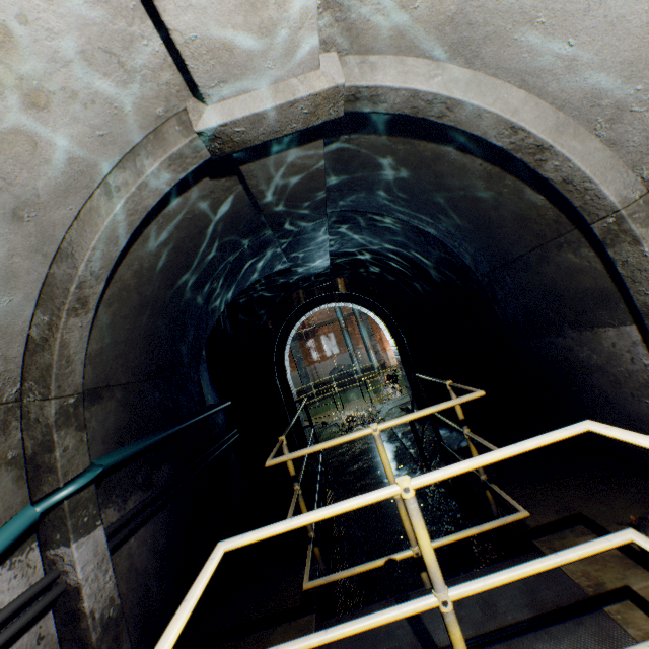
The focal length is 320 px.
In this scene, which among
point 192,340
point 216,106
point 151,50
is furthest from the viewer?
point 192,340

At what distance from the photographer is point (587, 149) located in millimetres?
2156

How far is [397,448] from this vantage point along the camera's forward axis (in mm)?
8336

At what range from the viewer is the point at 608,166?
214 centimetres

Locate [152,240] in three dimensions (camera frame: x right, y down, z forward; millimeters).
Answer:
(-1613, -785, 3045)

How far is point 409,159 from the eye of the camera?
3352 millimetres

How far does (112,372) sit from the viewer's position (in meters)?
3.01

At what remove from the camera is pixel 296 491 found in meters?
3.13

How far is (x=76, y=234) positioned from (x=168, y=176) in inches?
29.2

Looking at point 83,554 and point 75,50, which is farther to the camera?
point 83,554

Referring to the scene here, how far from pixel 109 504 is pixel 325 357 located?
2145cm

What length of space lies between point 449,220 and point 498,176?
1.10 metres

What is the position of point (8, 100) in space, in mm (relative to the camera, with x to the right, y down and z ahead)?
(-1526, -1080, 1567)

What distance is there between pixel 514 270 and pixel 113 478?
181 inches

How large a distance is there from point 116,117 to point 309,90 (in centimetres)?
124

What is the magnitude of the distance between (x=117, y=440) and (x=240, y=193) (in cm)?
273

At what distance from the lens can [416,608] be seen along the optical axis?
1.43 m

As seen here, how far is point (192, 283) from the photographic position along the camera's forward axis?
413 centimetres

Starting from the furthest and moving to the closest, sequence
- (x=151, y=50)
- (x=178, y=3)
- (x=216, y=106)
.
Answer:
(x=216, y=106)
(x=151, y=50)
(x=178, y=3)

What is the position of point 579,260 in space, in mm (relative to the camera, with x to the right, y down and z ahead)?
(2266, -572, 2883)

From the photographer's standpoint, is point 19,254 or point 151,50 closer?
point 151,50

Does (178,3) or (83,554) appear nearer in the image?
(178,3)

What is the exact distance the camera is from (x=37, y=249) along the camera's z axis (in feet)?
6.81
